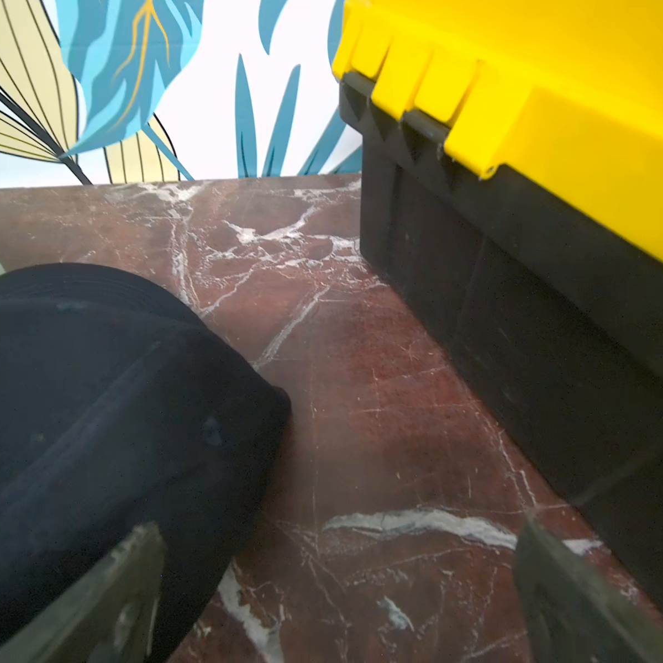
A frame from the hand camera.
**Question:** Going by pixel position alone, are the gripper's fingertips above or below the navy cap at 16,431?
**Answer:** Below.

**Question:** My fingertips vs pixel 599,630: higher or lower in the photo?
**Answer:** Higher.

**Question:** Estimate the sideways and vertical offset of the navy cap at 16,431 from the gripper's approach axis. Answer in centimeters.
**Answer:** left by 8, then up by 2

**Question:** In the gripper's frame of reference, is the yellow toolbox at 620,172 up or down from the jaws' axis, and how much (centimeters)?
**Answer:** up by 8

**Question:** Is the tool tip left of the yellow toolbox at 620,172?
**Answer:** Yes.

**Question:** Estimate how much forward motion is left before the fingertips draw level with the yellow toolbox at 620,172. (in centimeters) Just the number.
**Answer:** 5

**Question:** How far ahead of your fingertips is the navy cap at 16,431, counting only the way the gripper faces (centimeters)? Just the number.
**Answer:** 1

